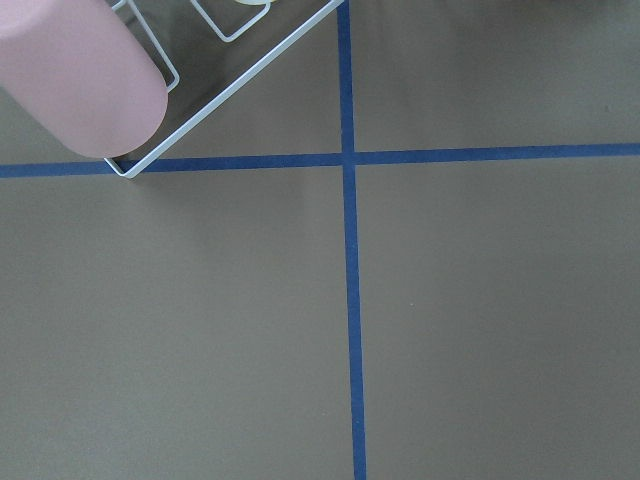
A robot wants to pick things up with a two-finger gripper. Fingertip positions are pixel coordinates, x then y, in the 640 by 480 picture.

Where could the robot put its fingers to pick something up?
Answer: [[186, 104], [207, 135]]

